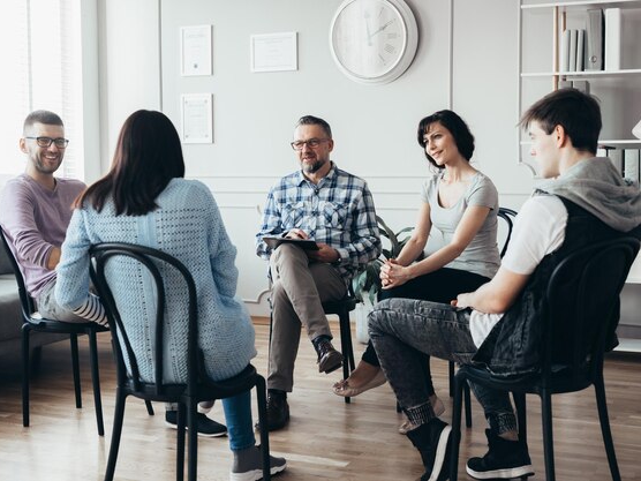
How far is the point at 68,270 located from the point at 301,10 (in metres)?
3.48

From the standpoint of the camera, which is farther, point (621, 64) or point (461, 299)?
point (621, 64)

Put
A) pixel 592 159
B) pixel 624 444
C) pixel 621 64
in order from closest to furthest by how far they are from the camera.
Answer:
1. pixel 592 159
2. pixel 624 444
3. pixel 621 64

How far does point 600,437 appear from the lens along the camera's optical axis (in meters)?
3.20

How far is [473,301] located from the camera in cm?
236

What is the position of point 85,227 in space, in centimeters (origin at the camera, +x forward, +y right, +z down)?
(233, -62, -3)

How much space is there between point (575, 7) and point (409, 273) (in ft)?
7.47

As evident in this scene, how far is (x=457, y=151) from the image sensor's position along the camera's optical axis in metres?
3.27

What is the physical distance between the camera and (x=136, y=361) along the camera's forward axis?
2.34 metres

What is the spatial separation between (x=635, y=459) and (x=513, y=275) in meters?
1.11

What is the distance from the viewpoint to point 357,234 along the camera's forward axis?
3650 mm

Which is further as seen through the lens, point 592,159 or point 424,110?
point 424,110

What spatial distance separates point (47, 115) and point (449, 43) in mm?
2528

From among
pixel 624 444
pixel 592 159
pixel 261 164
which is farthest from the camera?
pixel 261 164

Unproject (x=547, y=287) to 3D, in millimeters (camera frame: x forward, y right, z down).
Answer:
(2182, 562, 117)

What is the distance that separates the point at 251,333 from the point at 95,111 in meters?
3.94

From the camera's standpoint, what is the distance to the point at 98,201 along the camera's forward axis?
7.61 feet

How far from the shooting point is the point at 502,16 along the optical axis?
5023 millimetres

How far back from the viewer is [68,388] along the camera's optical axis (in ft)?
12.9

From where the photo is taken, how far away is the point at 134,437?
3195mm

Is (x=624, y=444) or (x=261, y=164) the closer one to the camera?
(x=624, y=444)

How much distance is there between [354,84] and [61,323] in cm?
273

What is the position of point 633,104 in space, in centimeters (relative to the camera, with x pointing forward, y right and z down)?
(472, 168, -73)
